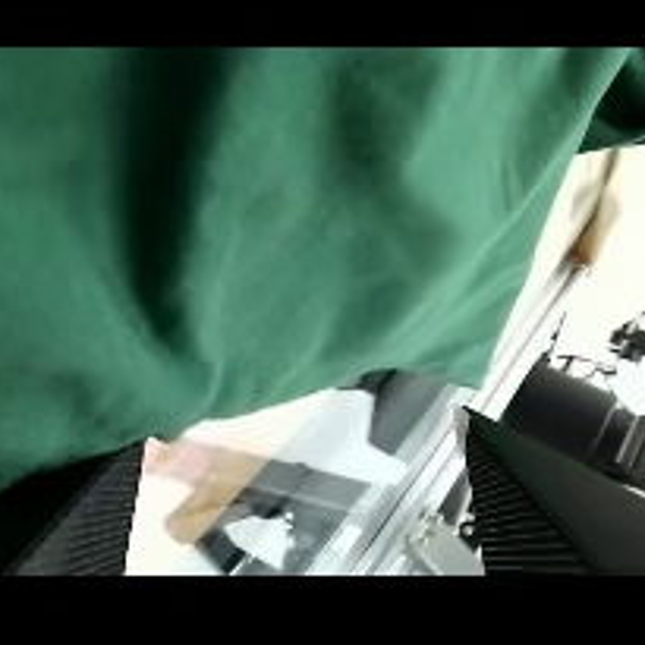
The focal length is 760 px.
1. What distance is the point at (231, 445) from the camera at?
Looks like 306 mm.
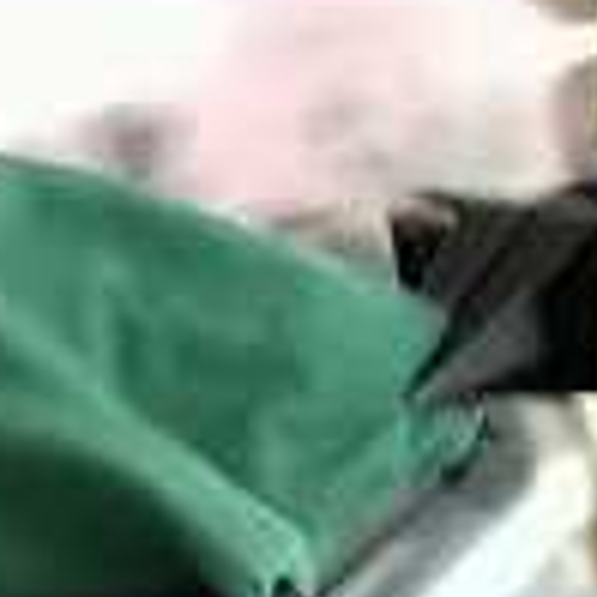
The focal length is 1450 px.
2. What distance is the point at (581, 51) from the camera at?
Looks like 1066 mm.
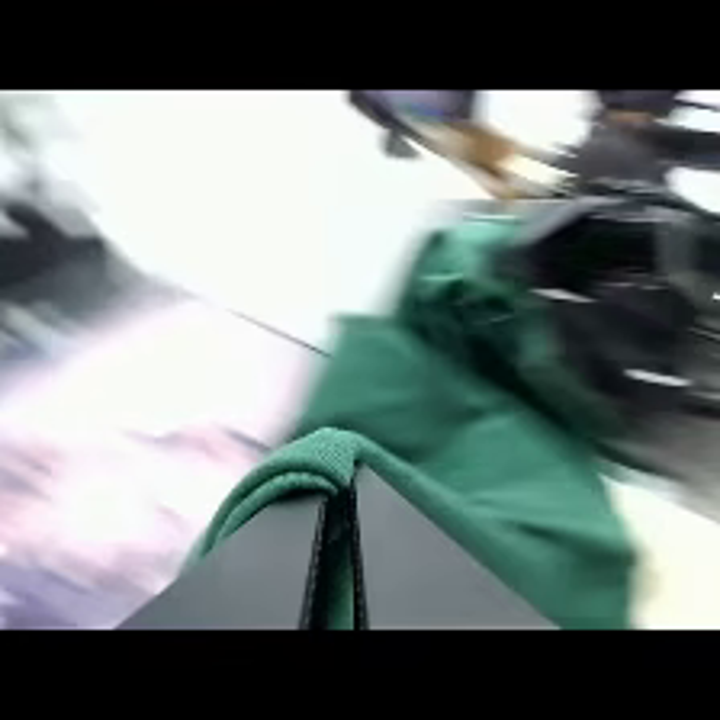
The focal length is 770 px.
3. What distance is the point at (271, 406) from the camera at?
Looks like 1243 mm.
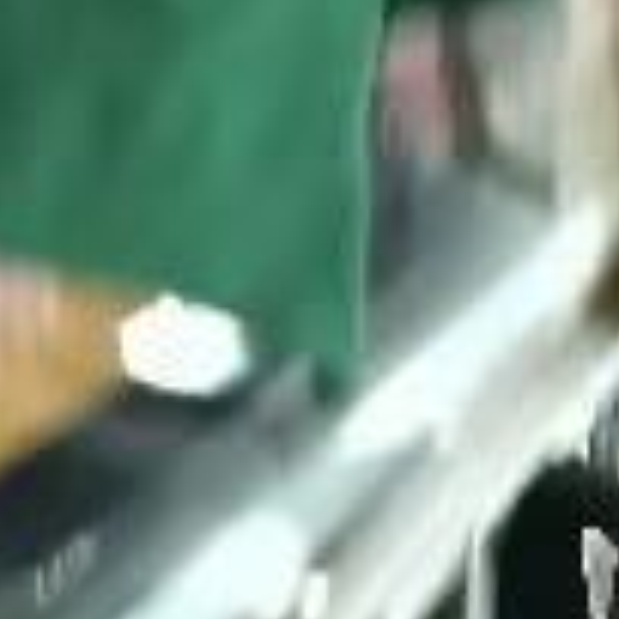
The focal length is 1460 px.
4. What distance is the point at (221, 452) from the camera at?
Looks like 524 mm.
